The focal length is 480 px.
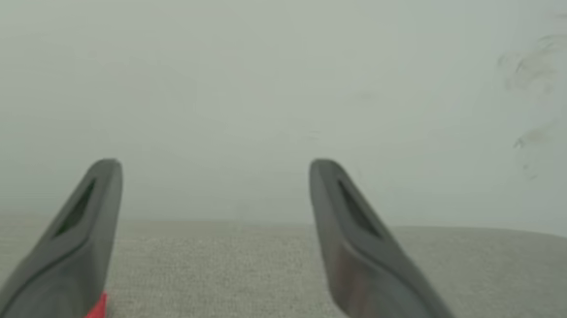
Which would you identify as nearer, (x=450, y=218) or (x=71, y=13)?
(x=71, y=13)

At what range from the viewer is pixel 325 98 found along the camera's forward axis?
0.585 m

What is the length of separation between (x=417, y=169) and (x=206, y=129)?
0.272 metres

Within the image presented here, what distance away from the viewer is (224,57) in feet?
1.819

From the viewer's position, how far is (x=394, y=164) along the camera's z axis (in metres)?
0.626

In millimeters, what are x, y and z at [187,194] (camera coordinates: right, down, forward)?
(-128, 47, 621)

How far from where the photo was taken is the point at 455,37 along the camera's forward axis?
56.8 cm

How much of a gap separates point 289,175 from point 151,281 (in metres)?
0.313

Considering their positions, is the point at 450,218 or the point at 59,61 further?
the point at 450,218

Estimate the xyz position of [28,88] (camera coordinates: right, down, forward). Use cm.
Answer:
(-31.5, -8.8, 54.6)

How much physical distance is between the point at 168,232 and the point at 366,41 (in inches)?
12.49

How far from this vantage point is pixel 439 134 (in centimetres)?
61.4

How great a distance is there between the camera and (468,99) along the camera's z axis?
599 millimetres

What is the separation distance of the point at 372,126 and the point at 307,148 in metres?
0.083

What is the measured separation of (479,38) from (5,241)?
537mm

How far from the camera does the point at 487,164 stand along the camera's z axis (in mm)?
635

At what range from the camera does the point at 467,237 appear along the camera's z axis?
0.453m

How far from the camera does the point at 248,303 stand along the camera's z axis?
1.052 ft

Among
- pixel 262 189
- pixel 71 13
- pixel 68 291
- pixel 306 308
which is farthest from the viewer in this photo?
pixel 262 189

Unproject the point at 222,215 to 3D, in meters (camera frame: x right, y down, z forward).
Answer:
(-0.083, 0.076, 0.636)

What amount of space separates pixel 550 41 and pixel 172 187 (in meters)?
0.481

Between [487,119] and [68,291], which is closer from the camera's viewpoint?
[68,291]

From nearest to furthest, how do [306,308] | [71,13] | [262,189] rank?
1. [306,308]
2. [71,13]
3. [262,189]
